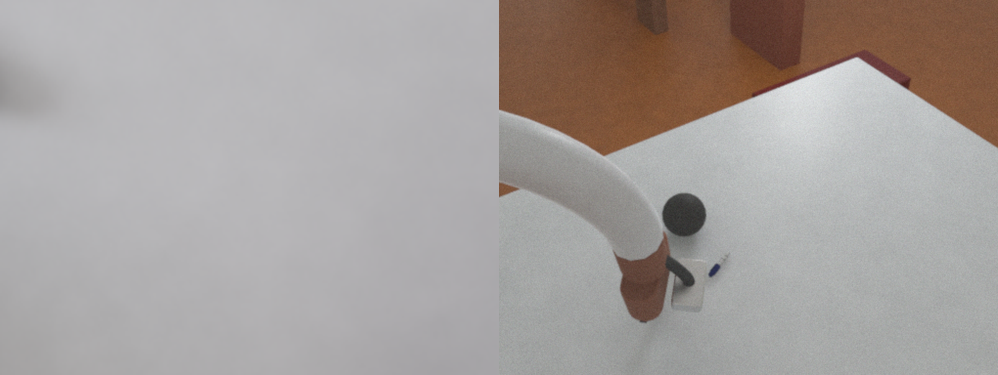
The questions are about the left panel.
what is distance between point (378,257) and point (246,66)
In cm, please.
Approximately 3.5 cm.

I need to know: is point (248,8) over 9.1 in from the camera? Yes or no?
no

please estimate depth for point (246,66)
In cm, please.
Close to 10.0 cm.

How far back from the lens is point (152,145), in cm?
10.7 cm, roughly.

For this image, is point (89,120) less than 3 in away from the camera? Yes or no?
no

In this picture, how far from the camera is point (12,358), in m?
Estimated at 0.119 m.

